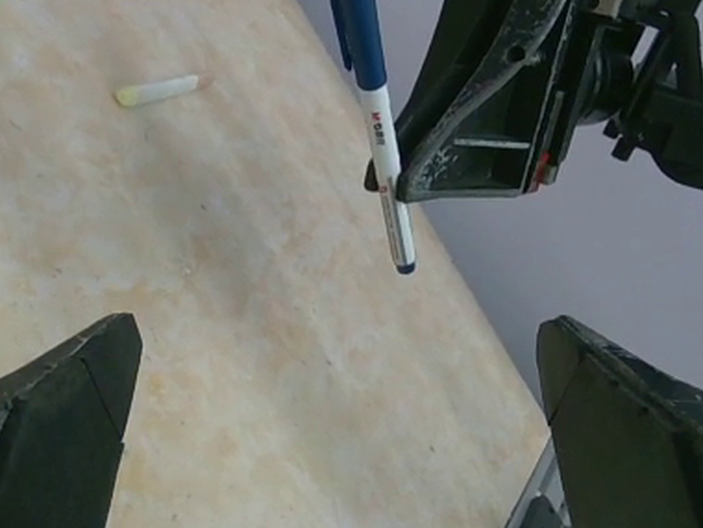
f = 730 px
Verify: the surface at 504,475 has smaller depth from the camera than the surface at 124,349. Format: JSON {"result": false}
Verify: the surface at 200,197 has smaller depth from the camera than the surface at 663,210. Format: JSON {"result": true}
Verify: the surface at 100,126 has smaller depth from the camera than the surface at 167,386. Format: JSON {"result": false}
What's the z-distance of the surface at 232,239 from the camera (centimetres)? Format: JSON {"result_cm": 47.7}
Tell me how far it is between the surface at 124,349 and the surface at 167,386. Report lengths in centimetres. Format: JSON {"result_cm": 22.9}
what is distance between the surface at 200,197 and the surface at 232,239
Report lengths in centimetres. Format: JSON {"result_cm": 3.5}
